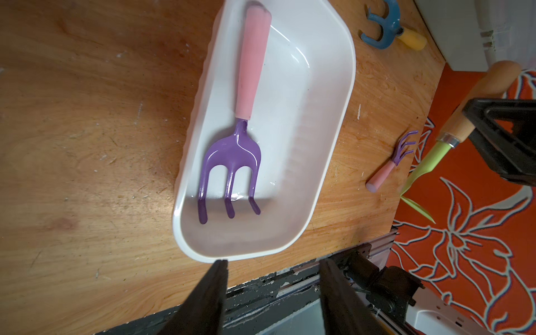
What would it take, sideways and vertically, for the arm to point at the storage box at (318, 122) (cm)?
6.3 centimetres right and 2.1 centimetres up should do it.
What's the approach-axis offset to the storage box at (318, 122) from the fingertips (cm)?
Still 17.7 centimetres.
